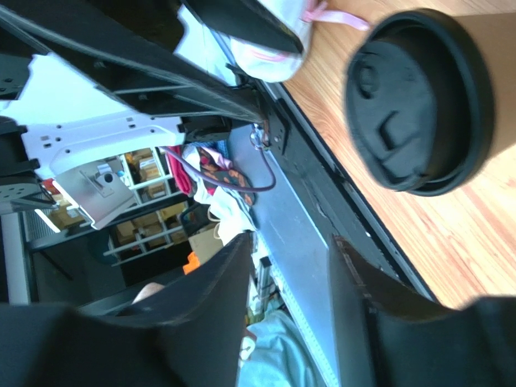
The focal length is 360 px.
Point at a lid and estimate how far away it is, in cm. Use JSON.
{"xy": [416, 97], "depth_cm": 14.4}
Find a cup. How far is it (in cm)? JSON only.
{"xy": [463, 81], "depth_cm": 13.6}
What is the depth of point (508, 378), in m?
0.03
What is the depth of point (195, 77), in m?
0.16
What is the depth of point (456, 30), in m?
0.14
